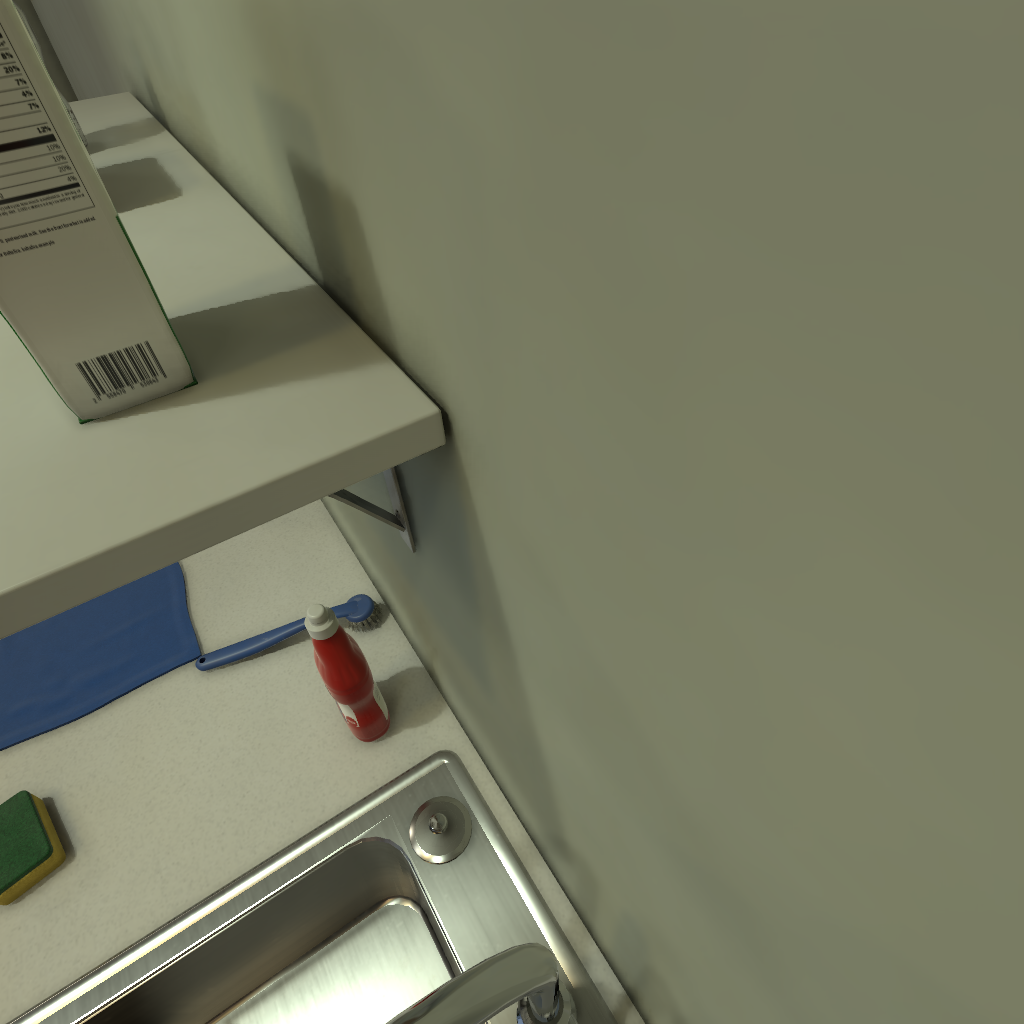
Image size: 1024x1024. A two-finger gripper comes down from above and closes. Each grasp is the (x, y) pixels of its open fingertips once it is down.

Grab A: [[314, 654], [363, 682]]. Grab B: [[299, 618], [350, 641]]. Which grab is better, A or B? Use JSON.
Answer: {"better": "B", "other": "finger_hits_object"}

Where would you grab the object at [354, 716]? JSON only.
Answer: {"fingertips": [[299, 656], [341, 599]]}

